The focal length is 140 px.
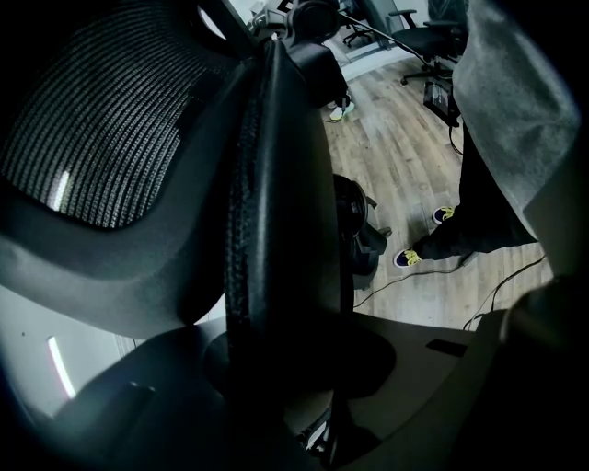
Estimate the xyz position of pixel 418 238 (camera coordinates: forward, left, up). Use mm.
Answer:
(700, -789, -11)

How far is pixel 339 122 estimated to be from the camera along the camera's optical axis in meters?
1.138

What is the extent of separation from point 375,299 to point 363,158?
1077 mm

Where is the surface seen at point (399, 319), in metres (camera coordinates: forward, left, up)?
(0.694, -0.698, -0.540)

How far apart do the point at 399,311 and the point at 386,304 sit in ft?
0.315

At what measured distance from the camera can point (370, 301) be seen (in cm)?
84.4

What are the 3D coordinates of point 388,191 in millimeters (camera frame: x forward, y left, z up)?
(842, -677, 319)

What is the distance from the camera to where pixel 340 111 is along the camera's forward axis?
1.080 m

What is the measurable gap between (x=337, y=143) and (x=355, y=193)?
1158 millimetres

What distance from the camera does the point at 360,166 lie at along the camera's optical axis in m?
0.992

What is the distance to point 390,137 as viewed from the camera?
824 millimetres

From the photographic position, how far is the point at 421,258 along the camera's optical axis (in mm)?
660

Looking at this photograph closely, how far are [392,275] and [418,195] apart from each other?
1.827 feet

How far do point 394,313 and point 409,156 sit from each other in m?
1.093

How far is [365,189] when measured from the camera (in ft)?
3.134

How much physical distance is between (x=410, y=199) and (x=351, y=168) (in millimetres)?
530

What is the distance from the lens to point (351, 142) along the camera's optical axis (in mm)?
1052

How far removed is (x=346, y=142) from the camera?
3.549ft
